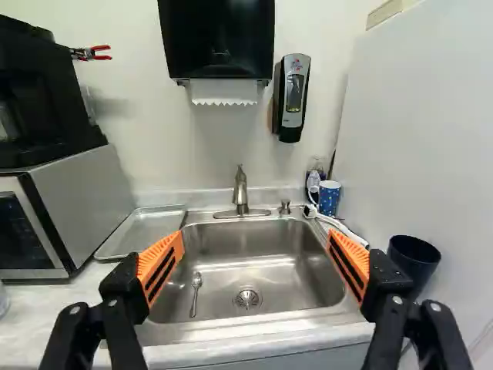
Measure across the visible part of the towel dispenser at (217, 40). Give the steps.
True span ~ 28.9 cm
Edges: (162, 40), (273, 40)
Span in pixels = 273 - 162 = 111 px
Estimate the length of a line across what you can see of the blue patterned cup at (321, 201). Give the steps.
True span ~ 13.9 cm
Edges: (320, 213), (325, 181)
Span in pixels = sqrt((325 - 320)**2 + (213 - 181)**2) = 32 px
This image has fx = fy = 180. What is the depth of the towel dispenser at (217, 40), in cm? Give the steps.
Depth = focal length * true span / span in pixels = 180 * 28.9 / 111 = 46.9 cm
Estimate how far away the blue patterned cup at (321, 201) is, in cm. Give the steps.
Depth = focal length * true span / span in pixels = 180 * 13.9 / 32 = 78.2 cm
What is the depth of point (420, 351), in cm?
9.6
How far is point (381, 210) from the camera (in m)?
0.55
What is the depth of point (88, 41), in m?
0.62
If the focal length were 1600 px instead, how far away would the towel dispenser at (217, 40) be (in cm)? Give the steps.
Depth = focal length * true span / span in pixels = 1600 * 28.9 / 111 = 416.6 cm
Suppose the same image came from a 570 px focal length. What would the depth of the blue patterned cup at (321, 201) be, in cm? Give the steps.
Depth = focal length * true span / span in pixels = 570 * 13.9 / 32 = 247.6 cm
